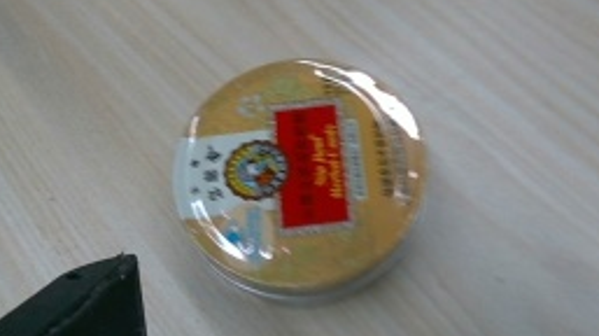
Prompt: i wonder if the round candy tin is wider than 3 cm
Reply YES or NO.
Response: YES

Prompt: camera to the round candy tin distance pls
(Unit: centimeters) Number only.
Response: 13.6

